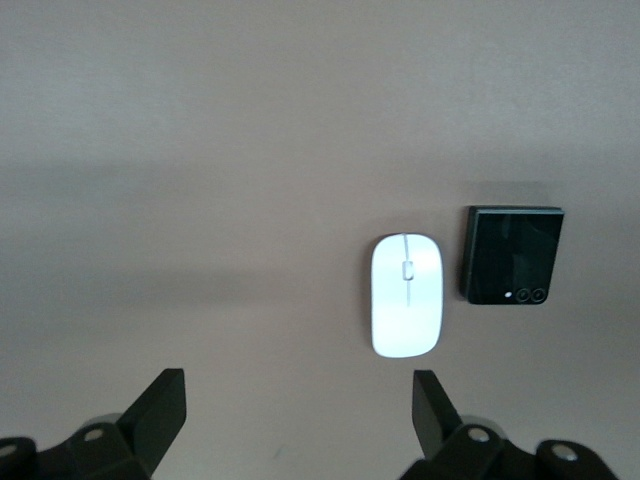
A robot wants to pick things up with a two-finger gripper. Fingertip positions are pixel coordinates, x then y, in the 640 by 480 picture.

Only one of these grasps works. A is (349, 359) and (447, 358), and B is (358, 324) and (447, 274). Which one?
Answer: B

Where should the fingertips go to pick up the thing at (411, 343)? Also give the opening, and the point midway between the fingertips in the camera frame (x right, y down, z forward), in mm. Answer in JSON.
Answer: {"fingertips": [[356, 296], [448, 293]], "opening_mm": 80, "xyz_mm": [68, 43, 330]}

